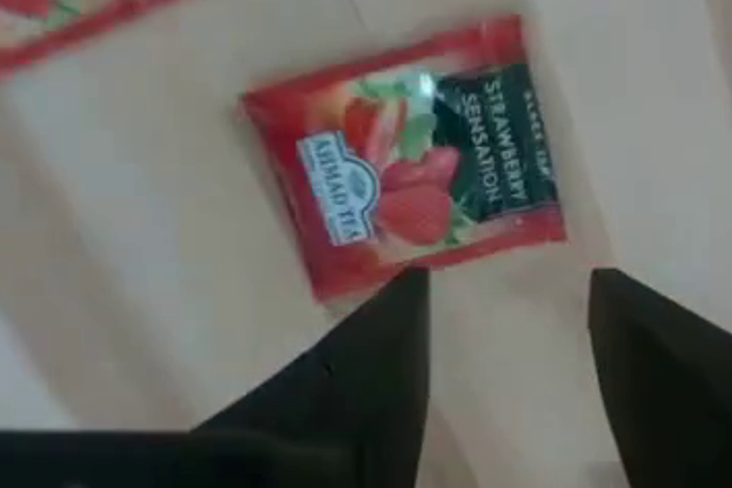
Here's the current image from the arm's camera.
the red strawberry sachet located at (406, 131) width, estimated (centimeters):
7.3
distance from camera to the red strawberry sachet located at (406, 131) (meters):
0.180
